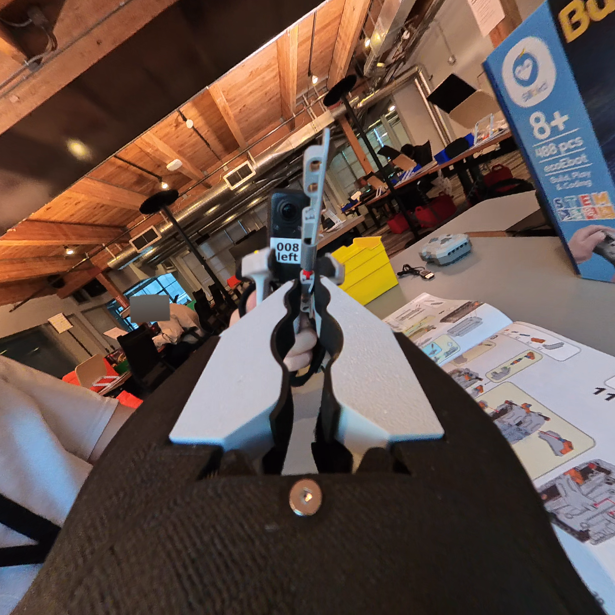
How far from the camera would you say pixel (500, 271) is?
Pixel (500, 271) sits about 0.37 m away.
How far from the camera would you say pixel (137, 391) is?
Pixel (137, 391) sits about 2.52 m away.
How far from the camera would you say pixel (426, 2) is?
Pixel (426, 2) sits about 4.58 m away.
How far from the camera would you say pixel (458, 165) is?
Pixel (458, 165) sits about 2.51 m away.
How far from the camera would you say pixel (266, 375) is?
Pixel (266, 375) sits about 0.08 m away.
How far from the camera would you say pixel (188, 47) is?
Pixel (188, 47) sits about 2.38 m away.
